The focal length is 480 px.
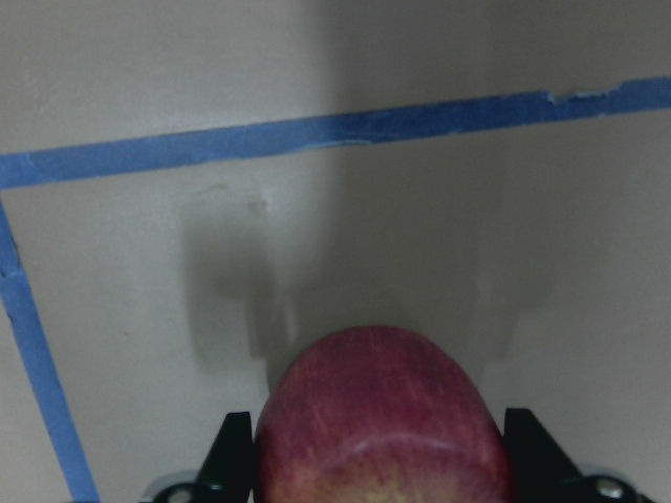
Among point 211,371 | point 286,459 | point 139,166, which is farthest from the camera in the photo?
point 211,371

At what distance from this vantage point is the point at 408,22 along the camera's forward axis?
5.39 inches

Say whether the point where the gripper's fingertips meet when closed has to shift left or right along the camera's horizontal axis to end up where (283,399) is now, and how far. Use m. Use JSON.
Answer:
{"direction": "left", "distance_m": 0.028}

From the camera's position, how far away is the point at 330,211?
153mm

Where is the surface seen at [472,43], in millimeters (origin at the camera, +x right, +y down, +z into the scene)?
(38, -60, 140)

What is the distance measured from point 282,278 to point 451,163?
6.5 centimetres

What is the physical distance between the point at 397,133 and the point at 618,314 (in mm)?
104

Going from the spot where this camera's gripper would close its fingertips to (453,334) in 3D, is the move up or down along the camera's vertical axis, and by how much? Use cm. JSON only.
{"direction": "up", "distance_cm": 2.9}

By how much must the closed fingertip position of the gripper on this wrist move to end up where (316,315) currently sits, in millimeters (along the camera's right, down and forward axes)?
(-20, -36, 3)

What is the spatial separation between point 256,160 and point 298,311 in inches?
2.03

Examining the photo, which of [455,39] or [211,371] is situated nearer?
[455,39]

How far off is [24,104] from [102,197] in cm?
3.2

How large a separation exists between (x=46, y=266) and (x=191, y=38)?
0.083 metres

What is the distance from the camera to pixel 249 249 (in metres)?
0.155

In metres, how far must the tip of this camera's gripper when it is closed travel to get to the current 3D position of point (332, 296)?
0.046

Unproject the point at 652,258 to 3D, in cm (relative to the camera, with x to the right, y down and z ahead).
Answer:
(10.8, 0.3, 16.7)

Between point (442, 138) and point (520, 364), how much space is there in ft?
0.287

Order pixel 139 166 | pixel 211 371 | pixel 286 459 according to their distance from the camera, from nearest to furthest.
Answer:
pixel 286 459
pixel 139 166
pixel 211 371

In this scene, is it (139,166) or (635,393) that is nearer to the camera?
(139,166)

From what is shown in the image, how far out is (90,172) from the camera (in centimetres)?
14.3

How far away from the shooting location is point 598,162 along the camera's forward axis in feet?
0.507

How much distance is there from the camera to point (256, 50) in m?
0.136

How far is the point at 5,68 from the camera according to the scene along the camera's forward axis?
13.2 cm

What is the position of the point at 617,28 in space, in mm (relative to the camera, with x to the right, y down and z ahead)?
(81, -65, 142)

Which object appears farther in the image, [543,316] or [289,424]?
[543,316]

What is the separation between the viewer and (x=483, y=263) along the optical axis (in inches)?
6.39

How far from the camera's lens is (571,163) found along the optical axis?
0.154m
